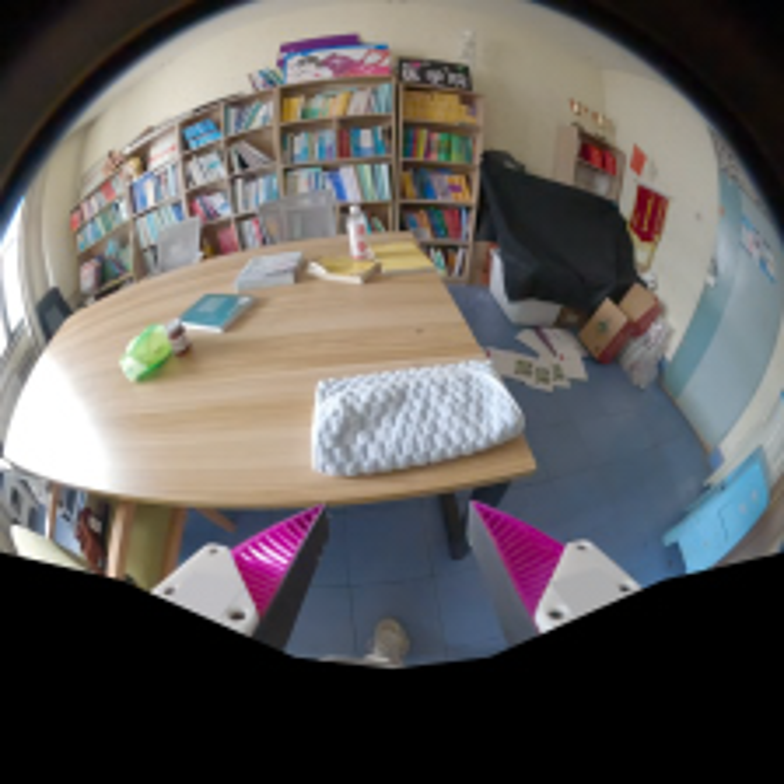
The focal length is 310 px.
The segment joining the blue book at (218,313) and the wooden table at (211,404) has a length of 36.7 cm.
The image puts the wooden table at a depth of 56.6 cm.
In camera coordinates, the blue book has a depth of 78.7 cm.
The real-world length of the grey-and-white patterned towel comes to approximately 34.1 cm.
The z-distance from the camera to the shoe is 66.6 cm.
The bottle sits 93.9 cm from the camera.
